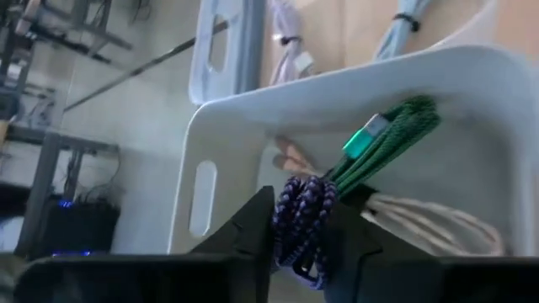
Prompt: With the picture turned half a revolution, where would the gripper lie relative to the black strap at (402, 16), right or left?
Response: right

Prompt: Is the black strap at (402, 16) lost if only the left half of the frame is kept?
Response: yes

